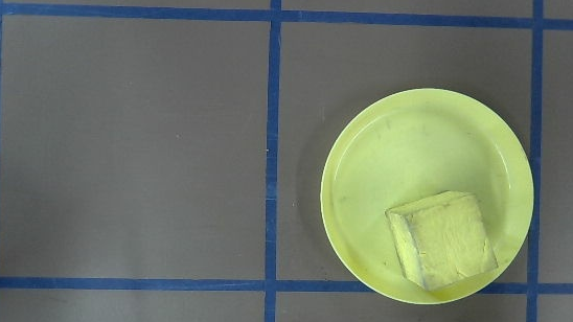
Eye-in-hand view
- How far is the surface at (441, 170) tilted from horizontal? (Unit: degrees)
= 1
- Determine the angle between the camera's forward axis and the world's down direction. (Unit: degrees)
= 4
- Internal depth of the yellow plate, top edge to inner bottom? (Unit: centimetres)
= 1.4
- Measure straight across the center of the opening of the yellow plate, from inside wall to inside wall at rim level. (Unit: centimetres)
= 17.5
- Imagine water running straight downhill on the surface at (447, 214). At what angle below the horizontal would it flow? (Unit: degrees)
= 2
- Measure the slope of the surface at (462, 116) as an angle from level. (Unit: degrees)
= 30
